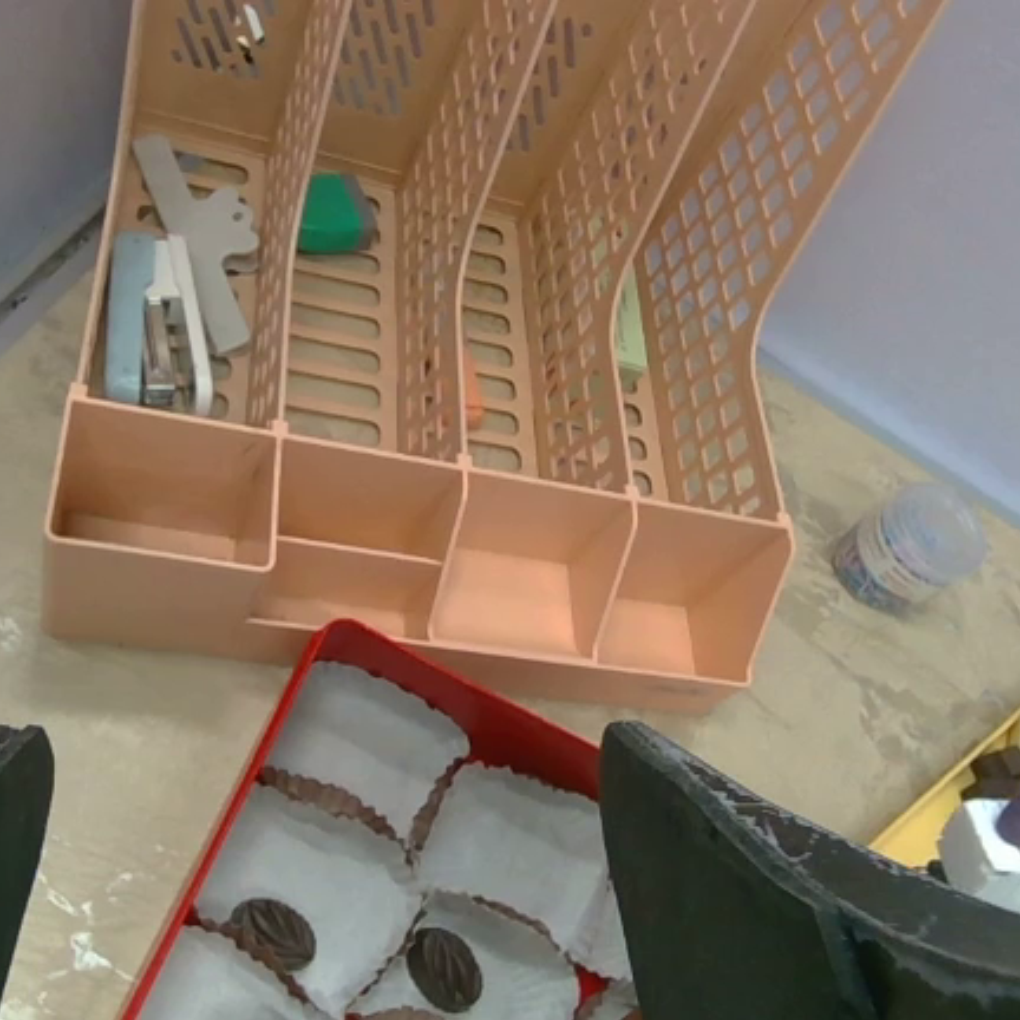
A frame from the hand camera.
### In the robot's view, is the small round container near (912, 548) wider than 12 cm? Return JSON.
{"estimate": false}

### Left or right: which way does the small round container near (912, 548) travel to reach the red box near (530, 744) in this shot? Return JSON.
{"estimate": "left"}

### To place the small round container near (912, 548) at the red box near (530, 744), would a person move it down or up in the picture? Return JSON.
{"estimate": "down"}

